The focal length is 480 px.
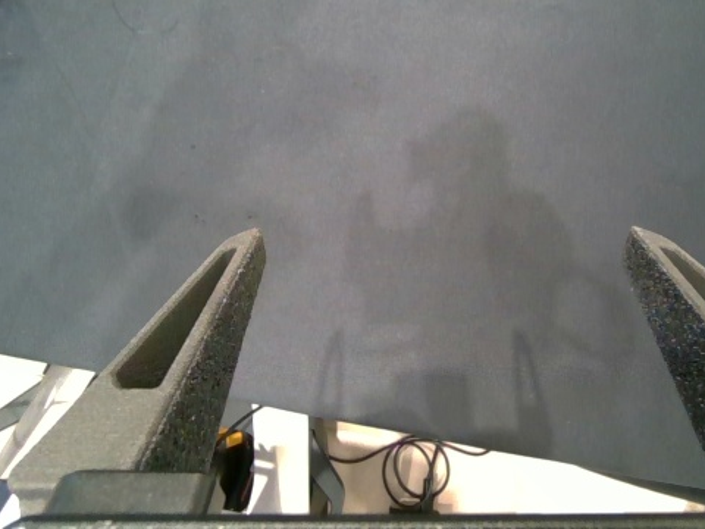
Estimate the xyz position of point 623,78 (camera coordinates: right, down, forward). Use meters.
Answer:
(0.171, -0.118, 0.284)

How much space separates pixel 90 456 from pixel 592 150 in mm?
293

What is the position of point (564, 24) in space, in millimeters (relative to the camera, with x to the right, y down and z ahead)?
(137, -156, 295)

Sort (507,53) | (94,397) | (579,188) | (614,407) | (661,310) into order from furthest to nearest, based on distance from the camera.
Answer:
(507,53), (579,188), (614,407), (661,310), (94,397)

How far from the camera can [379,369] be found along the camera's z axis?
0.27 meters

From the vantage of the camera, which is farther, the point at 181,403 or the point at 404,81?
the point at 404,81

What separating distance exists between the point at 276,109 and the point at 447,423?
21.4 cm

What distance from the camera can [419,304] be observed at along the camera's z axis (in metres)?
0.27

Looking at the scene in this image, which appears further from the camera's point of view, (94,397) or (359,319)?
(359,319)

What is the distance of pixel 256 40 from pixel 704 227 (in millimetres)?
301

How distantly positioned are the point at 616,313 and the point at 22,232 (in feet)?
1.16

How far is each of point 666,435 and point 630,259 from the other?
18.9 cm

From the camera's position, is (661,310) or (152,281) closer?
(661,310)

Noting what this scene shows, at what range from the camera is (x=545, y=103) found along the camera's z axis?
0.29 m

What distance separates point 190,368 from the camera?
3.31 inches

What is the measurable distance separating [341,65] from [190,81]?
0.317ft

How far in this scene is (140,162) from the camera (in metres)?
0.31

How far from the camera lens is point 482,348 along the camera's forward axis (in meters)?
0.26

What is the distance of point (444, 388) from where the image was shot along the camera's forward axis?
261 mm

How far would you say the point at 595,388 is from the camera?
0.25 meters

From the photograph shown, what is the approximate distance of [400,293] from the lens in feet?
0.90

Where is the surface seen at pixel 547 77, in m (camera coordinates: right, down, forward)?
(0.123, -0.118, 0.289)

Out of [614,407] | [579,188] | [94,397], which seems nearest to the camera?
[94,397]
